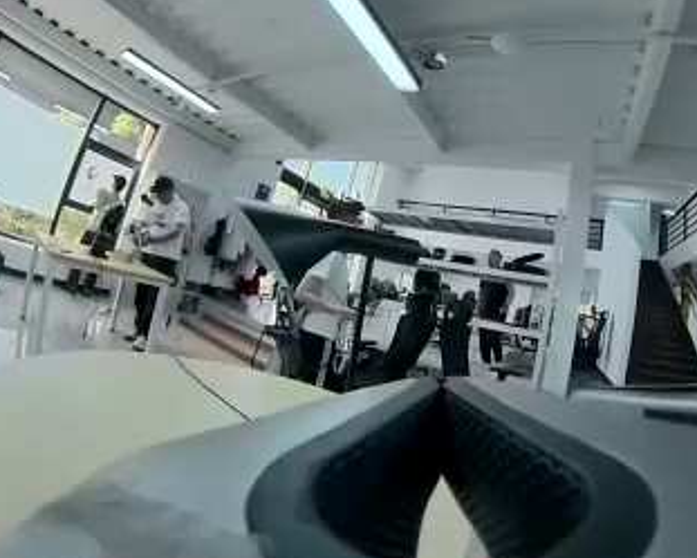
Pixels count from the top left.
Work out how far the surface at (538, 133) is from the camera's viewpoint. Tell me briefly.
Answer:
The surface at (538, 133) has a depth from the camera of 221.0 centimeters.
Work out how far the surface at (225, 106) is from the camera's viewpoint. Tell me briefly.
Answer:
The surface at (225, 106) has a depth from the camera of 321.0 centimeters.
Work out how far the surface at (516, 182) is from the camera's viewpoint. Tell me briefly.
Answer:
The surface at (516, 182) has a depth from the camera of 439.8 centimeters.
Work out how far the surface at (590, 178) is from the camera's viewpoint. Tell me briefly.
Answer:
The surface at (590, 178) has a depth from the camera of 203.1 centimeters.
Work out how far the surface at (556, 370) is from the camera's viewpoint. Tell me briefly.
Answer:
The surface at (556, 370) has a depth from the camera of 213.7 centimeters.
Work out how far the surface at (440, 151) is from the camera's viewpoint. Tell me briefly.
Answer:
The surface at (440, 151) has a depth from the camera of 278.2 centimeters.
